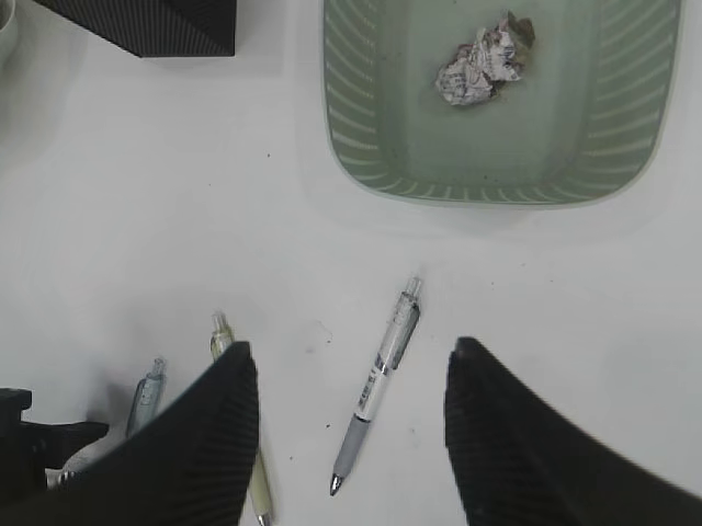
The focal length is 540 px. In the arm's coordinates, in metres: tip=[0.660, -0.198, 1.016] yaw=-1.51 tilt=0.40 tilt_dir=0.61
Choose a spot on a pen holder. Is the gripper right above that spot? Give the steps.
Pen holder: pixel (155, 22)
Where the gripper would land: (416, 251)
Gap right in the image ~ -0.139 m
Gap up in the image ~ 0.129 m
Image right, in the arm's axes = (cos(yaw), sin(yaw)) = (cos(-1.51), sin(-1.51)) = (0.061, -0.998)
Image up, in the arm's axes = (-sin(yaw), cos(yaw)) = (0.998, 0.061)
Move = gap right * image right + gap up * image up = -0.139 * (0.061, -0.998) + 0.129 * (0.998, 0.061) = (0.120, 0.147) m
Target = tip + move = (0.660, -0.198) + (0.120, 0.147) = (0.780, -0.051) m
Length of the move = sqrt(0.120**2 + 0.147**2) = 0.190 m
Lined up (within 0.02 m)? 0.190 >= 0.02, so no
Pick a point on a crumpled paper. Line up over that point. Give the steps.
Crumpled paper: pixel (483, 68)
Where the gripper would land: (416, 251)
Gap right in the image ~ 0.038 m
Gap up in the image ~ 0.107 m
Image right, in the arm's axes = (cos(yaw), sin(yaw)) = (cos(-1.51), sin(-1.51)) = (0.061, -0.998)
Image up, in the arm's axes = (-sin(yaw), cos(yaw)) = (0.998, 0.061)
Move = gap right * image right + gap up * image up = 0.038 * (0.061, -0.998) + 0.107 * (0.998, 0.061) = (0.109, -0.031) m
Target = tip + move = (0.660, -0.198) + (0.109, -0.031) = (0.769, -0.229) m
Length of the move = sqrt(0.109**2 + (-0.031)**2) = 0.113 m
Lined up already (within 0.02 m)? 0.113 >= 0.02, so no
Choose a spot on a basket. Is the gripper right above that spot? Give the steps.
Basket: pixel (494, 186)
Where the gripper would land: (416, 251)
Gap right in the image ~ 0.046 m
Gap up in the image ~ 0.040 m
Image right, in the arm's axes = (cos(yaw), sin(yaw)) = (cos(-1.51), sin(-1.51)) = (0.061, -0.998)
Image up, in the arm's axes = (-sin(yaw), cos(yaw)) = (0.998, 0.061)
Move = gap right * image right + gap up * image up = 0.046 * (0.061, -0.998) + 0.040 * (0.998, 0.061) = (0.043, -0.043) m
Target = tip + move = (0.660, -0.198) + (0.043, -0.043) = (0.703, -0.241) m
Length of the move = sqrt(0.043**2 + (-0.043)**2) = 0.061 m
Lined up (within 0.02 m)? 0.061 >= 0.02, so no
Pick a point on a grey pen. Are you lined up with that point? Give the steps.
Grey pen: pixel (378, 378)
Where the gripper would land: (416, 251)
Gap right in the image ~ -0.022 m
Gap up in the image ~ -0.080 m
Image right, in the arm's axes = (cos(yaw), sin(yaw)) = (cos(-1.51), sin(-1.51)) = (0.061, -0.998)
Image up, in the arm's axes = (-sin(yaw), cos(yaw)) = (0.998, 0.061)
Move = gap right * image right + gap up * image up = -0.022 * (0.061, -0.998) + (-0.080) * (0.998, 0.061) = (-0.081, 0.017) m
Target = tip + move = (0.660, -0.198) + (-0.081, 0.017) = (0.579, -0.181) m
Length of the move = sqrt((-0.081)**2 + 0.017**2) = 0.083 m
Lined up (within 0.02 m)? 0.083 >= 0.02, so no
